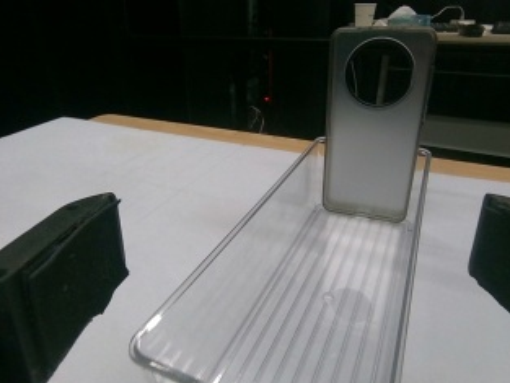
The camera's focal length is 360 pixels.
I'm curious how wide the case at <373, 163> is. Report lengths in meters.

The true width of the case at <373, 163> is 0.081m.

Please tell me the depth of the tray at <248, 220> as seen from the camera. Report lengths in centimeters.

Seen from the camera, the tray at <248, 220> lies at a depth of 21.9cm.

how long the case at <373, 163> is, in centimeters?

Along its longest axis, the case at <373, 163> measures 16.7cm.

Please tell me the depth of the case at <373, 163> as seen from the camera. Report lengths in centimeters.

The z-distance from the camera to the case at <373, 163> is 32.2cm.

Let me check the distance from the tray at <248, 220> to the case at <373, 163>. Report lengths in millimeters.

The estimated distance from the case at <373, 163> to the tray at <248, 220> is 156mm.

